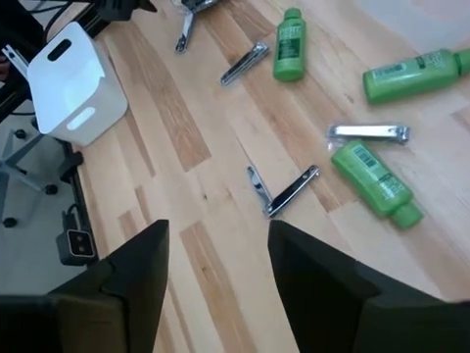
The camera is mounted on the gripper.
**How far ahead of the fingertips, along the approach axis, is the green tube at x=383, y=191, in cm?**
Roughly 19.0 centimetres.

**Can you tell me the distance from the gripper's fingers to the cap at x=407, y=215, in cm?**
Roughly 27.2 centimetres.

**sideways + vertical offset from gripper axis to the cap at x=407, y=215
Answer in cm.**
Right 19.5 centimetres and down 8.1 centimetres.

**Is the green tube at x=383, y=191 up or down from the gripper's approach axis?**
Down.

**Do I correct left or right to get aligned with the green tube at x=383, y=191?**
Right.

